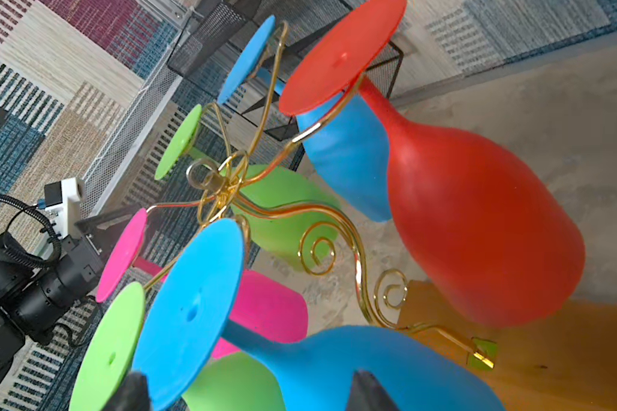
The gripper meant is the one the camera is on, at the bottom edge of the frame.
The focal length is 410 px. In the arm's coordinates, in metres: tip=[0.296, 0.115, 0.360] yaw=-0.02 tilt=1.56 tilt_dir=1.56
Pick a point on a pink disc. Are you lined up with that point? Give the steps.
Pink disc: at (129, 246)
Spot straight below the gripper: below the picture
Offset right in the picture ≈ -0.148 m
Offset up in the picture ≈ 0.201 m
Picture right, in the arm's axes = (cos(yaw), sin(yaw)) = (cos(-0.02), sin(-0.02)) = (1.000, -0.020)
Picture up, in the arm's axes = (-sin(yaw), cos(yaw)) = (0.020, 1.000)
Move = offset right × picture right + offset up × picture up = -0.148 × (1.000, -0.020) + 0.201 × (0.020, 1.000) = (-0.144, 0.204) m
Goal = tip + move = (0.296, 0.115) + (-0.144, 0.204) = (0.152, 0.319) m
Distance to move = √((-0.144)² + 0.204²) = 0.250 m
Lined up (within 0.02 m)? 0.250 ≥ 0.02, so no
